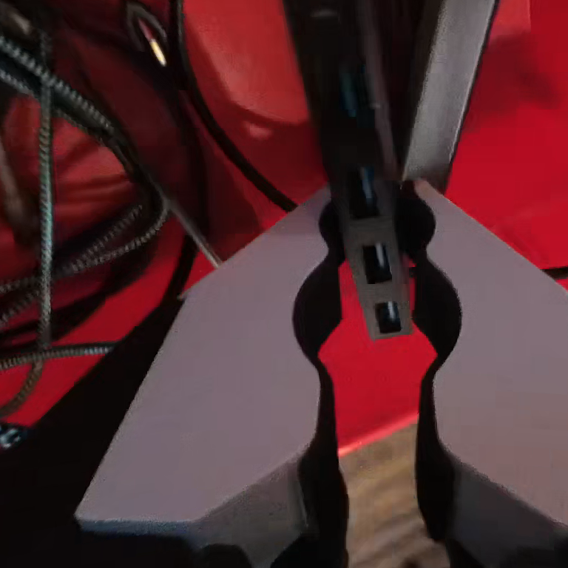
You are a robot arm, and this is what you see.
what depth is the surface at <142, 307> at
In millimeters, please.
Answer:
241 millimeters
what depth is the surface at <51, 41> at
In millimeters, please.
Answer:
164 millimeters
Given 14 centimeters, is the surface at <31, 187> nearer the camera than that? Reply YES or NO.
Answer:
NO
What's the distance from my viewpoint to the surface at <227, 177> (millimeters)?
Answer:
228 millimeters
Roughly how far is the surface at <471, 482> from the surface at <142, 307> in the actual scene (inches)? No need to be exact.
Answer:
7 inches
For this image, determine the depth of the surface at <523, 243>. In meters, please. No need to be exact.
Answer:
0.20 meters
